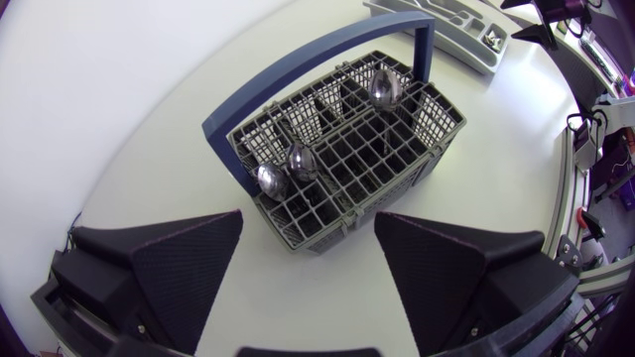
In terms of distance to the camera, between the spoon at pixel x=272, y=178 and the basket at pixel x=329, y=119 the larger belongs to the basket.
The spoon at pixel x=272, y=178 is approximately 0.03 m in width.
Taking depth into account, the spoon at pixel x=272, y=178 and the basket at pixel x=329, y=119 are 0.09 m apart.
